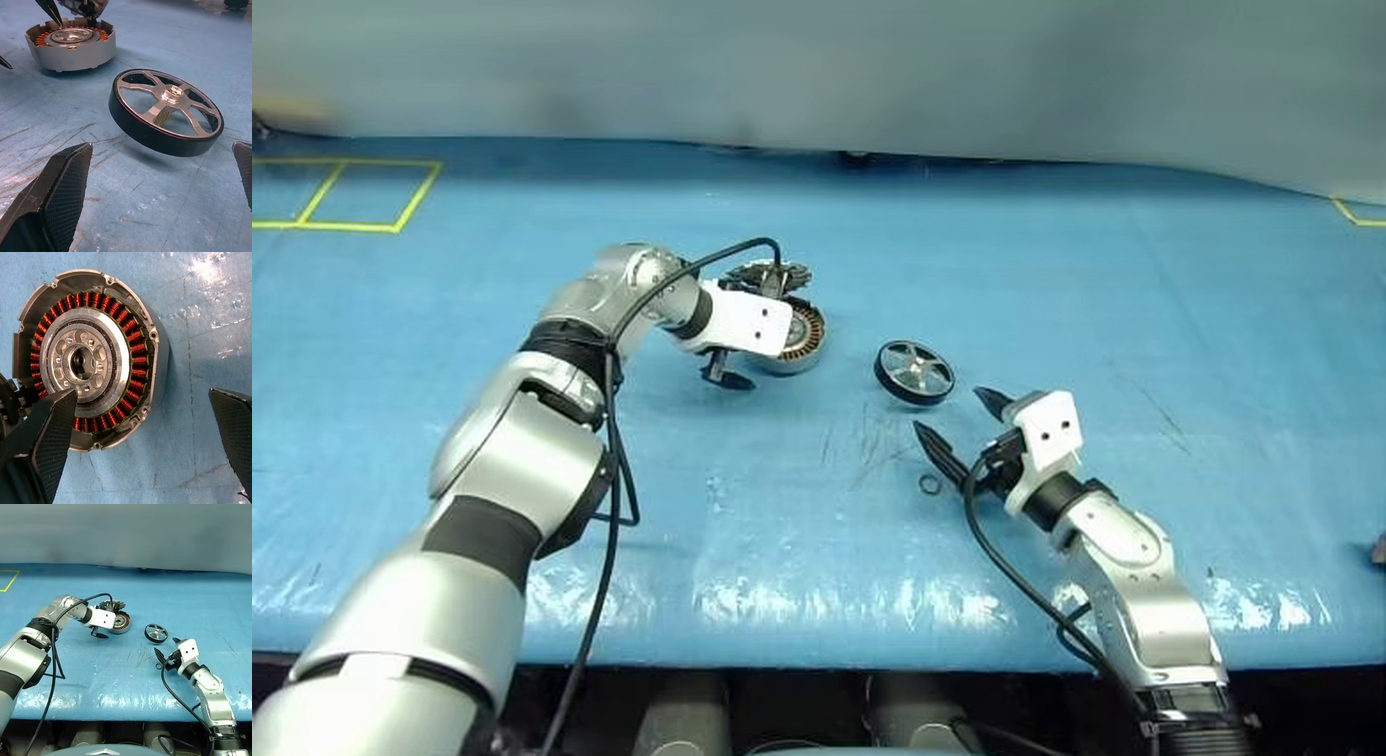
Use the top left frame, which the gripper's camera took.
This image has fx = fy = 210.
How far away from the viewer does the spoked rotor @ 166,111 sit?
14.4 centimeters.
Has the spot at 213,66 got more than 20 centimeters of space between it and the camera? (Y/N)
Y.
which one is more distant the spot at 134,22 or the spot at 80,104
The spot at 134,22.
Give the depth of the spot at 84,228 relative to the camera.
11.3 centimeters.
